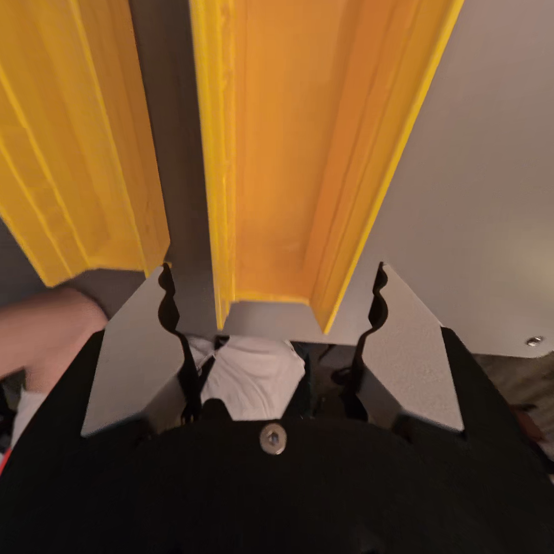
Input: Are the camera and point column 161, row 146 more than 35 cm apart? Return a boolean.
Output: False
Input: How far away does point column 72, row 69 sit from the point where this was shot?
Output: 21.1 cm.
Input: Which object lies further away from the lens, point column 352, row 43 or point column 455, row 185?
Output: Point column 455, row 185.
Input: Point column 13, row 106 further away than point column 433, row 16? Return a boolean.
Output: True
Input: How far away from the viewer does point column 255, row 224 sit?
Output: 30.0 cm.
